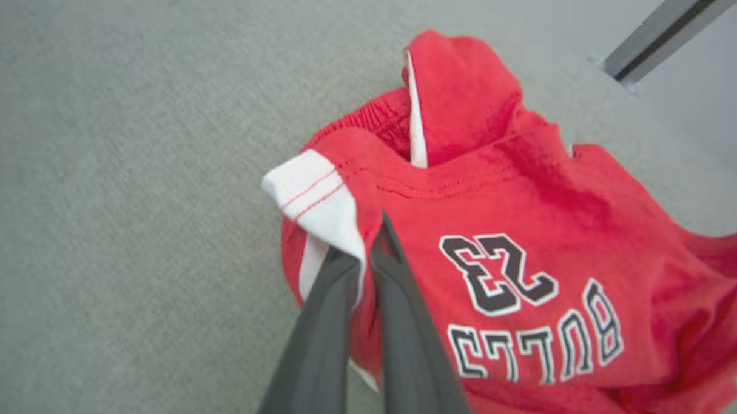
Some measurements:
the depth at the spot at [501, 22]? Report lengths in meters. 0.267 meters
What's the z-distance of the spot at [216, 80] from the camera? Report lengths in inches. 7.0 inches
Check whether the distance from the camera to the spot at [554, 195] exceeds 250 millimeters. no
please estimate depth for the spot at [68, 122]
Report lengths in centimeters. 15.8 centimeters
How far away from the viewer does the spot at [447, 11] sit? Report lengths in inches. 9.9 inches
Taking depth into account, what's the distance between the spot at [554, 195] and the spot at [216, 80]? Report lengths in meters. 0.195 meters
